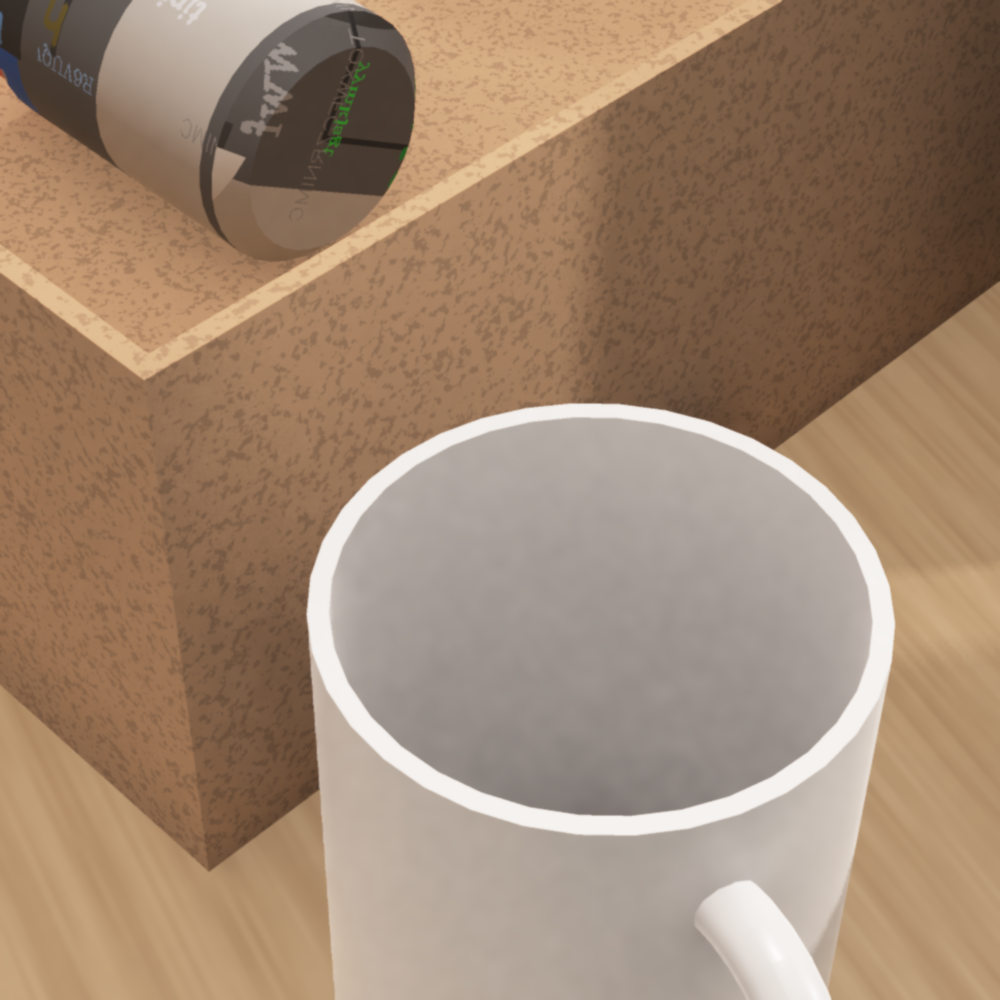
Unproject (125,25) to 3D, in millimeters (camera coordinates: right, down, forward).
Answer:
(-84, -107, 518)

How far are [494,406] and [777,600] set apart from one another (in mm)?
75

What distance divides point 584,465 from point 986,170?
0.19 metres

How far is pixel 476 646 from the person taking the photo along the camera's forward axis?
1.255 ft

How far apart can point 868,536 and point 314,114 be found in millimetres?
153

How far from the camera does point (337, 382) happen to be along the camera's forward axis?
1.223ft

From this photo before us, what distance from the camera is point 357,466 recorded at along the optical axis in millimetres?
389

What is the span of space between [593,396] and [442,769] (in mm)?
80

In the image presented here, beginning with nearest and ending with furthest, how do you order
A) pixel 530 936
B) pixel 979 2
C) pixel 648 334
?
1. pixel 530 936
2. pixel 648 334
3. pixel 979 2

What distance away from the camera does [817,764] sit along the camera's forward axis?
304mm

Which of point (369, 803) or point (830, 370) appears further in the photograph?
point (830, 370)

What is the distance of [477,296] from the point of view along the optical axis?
389mm

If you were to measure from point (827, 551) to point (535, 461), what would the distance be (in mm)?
48

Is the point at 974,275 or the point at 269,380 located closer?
the point at 269,380

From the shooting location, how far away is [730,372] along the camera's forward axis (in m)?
0.47

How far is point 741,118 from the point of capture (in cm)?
42.2

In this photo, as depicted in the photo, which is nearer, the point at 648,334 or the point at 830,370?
the point at 648,334

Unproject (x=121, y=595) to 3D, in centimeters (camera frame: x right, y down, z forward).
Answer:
(-6.3, 1.6, 38.5)

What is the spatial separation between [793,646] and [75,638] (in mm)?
131

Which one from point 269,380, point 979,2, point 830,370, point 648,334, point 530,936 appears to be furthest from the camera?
point 830,370

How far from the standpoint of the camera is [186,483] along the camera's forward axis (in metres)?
0.36

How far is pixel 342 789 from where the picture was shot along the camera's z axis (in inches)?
12.74

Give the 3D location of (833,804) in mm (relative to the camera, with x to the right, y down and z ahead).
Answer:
(46, 42, 315)
